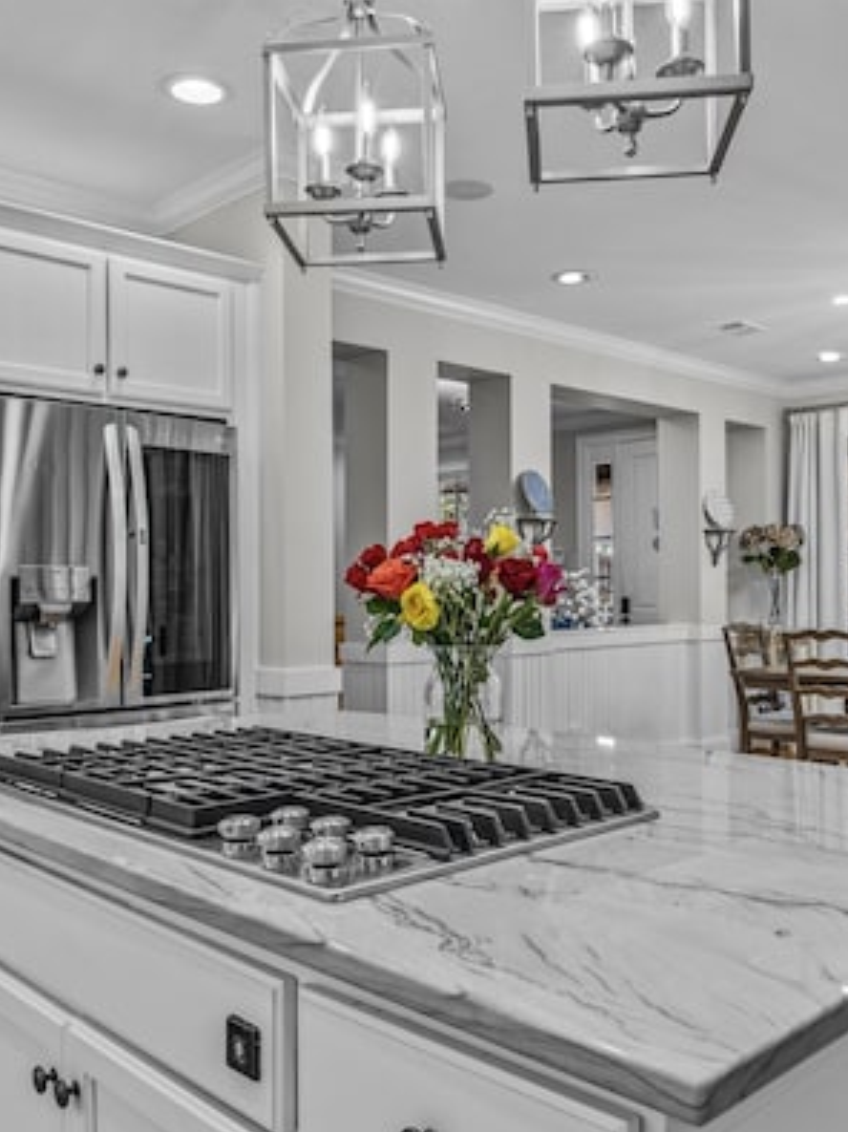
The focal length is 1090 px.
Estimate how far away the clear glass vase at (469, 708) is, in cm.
187.6
